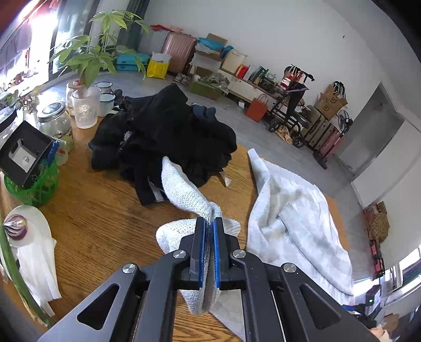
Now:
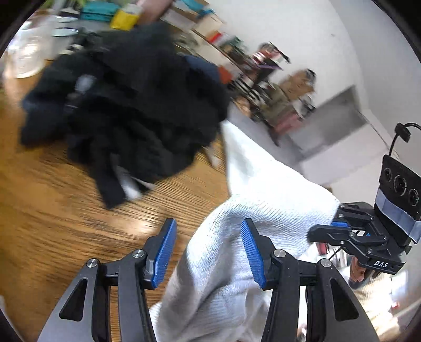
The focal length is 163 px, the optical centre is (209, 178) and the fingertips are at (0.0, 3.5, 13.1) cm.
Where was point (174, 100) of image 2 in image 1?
[185, 142]
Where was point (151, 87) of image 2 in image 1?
[167, 136]
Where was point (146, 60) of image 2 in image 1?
[160, 120]
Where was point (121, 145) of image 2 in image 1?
[152, 171]
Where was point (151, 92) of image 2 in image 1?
[166, 139]
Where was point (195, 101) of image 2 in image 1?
[202, 140]
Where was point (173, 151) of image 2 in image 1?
[190, 175]
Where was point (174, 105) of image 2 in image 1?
[185, 145]
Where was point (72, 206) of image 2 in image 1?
[121, 201]
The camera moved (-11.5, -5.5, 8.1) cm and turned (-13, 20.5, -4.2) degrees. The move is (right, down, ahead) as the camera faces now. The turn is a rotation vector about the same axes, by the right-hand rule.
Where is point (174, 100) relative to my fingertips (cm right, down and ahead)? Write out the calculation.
Match in image 1: (185, 142)
Lens distortion: noticeable, but triangulation still works here
With the camera's turn undone = (185, 142) rotated by (13, -20.5, 4.2) degrees = (119, 87)
Parallax in x = 119 − 174 = -55 px
Pixels from centre = 119 − 209 = -90 px
Depth = (focal length × move right − pixels from centre × move ahead) / parallax = (163 × (-11.5) − (-90) × 8.1) / (-55) = (-1874.5 − (-729)) / (-55) = -1145.5 / (-55) = 20.8 cm
Right of the camera ≈ -4.9 cm
Down from the camera ≈ -11.2 cm
Offset = (right, down, depth) − fingertips = (-4.9, -11.2, 20.8) − (0.0, 3.5, 13.1) = (-4.9, -14.7, 7.7) cm
Between the fingers? no
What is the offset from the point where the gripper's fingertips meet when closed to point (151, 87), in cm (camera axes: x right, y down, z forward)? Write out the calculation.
Match in image 1: (167, 136)
Lens distortion: too large to triangulate
Depth ≈ 16.3 cm
Right of the camera ≈ -6.8 cm
Down from the camera ≈ -10.9 cm
Offset = (right, down, depth) − fingertips = (-6.8, -10.9, 16.3) − (0.0, 3.5, 13.1) = (-6.8, -14.4, 3.2) cm
Between the fingers? no
